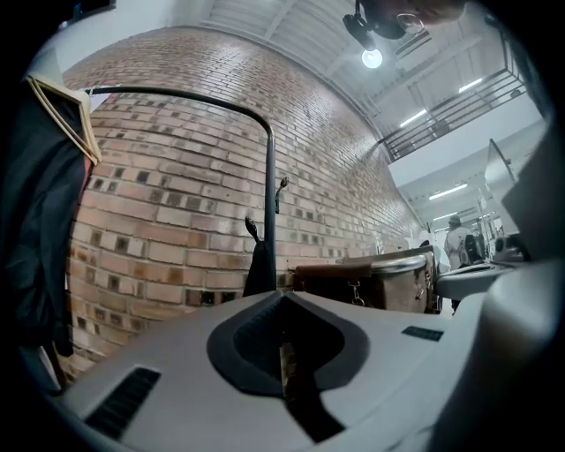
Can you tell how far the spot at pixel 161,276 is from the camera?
About 31.5 centimetres.
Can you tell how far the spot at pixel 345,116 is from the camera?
About 187.0 centimetres.
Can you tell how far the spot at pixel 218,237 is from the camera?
About 44.1 centimetres.
